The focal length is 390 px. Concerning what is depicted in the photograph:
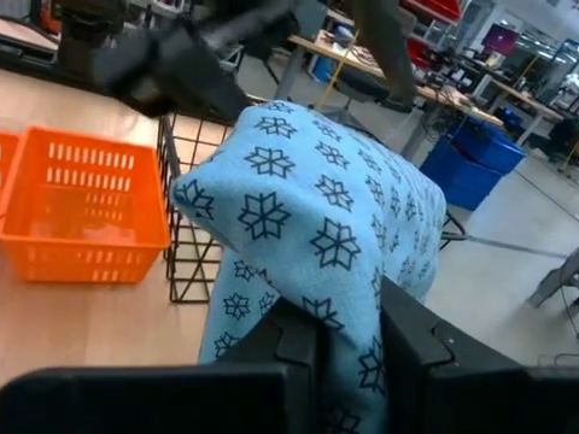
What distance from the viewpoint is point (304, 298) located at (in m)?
0.076

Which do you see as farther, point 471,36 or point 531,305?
point 471,36

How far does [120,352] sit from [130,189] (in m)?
0.183

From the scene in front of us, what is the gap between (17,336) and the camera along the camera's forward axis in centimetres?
26.4

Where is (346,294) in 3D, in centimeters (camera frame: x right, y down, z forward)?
(1.1, 1.5, 7.4)

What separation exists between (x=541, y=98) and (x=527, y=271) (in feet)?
10.204

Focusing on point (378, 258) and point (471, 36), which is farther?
point (471, 36)

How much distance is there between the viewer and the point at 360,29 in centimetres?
18.6

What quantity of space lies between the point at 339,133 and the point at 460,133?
329.4 centimetres

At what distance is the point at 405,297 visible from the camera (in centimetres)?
8.4

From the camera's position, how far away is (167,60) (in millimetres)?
184

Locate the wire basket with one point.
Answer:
(182, 229)

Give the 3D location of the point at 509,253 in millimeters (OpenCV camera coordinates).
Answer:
(1608, 269, 2777)

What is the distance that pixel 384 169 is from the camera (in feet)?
0.348

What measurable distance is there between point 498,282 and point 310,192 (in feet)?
8.745

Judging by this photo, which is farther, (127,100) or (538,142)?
(538,142)

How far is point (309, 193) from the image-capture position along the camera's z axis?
0.262 ft

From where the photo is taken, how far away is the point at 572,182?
486.3 cm
